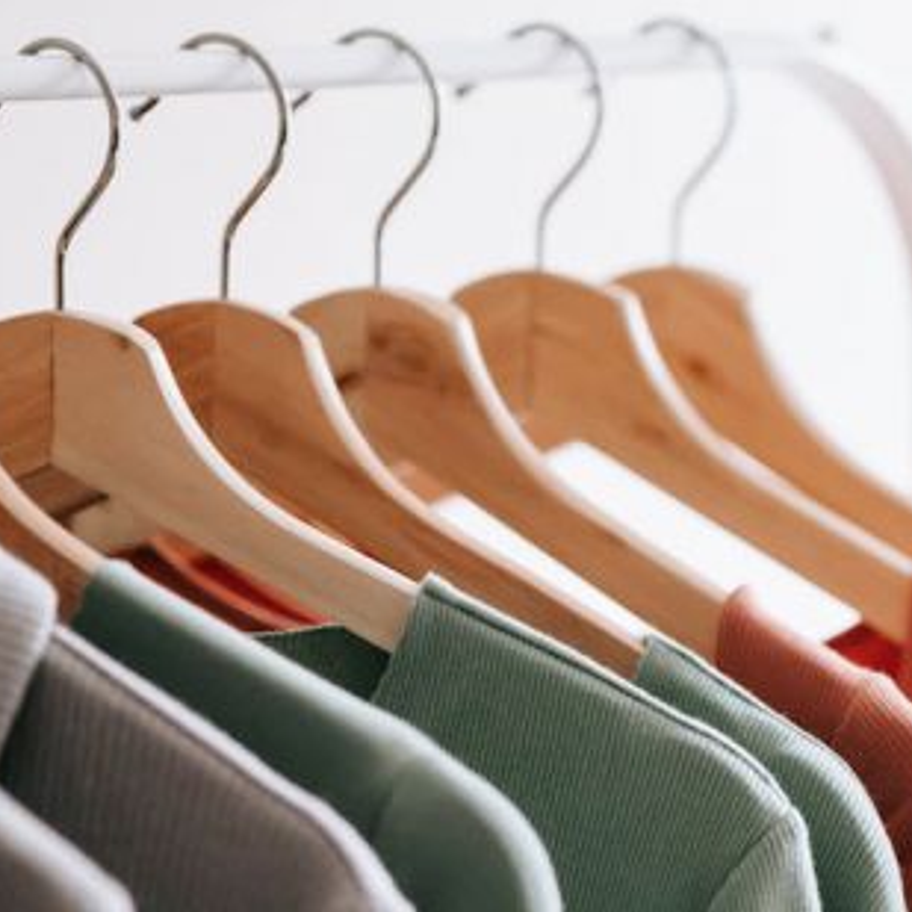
As seen in the photo, which lies farther from the camera: pixel (627, 833) or pixel (479, 458)? -> Pixel (479, 458)
Depth comparison between pixel (367, 612) and pixel (553, 417): which is farther? -> Pixel (553, 417)
What's the length of the vector from pixel (479, 458) to the wooden hanger located at (320, 435)? A rough figure will do. Don't use digits. -> Ten centimetres
How far off is the wooden hanger located at (320, 435) from whoever took this picture? A rough figure will do. Don't use digits. -> One hundred twenty-eight centimetres
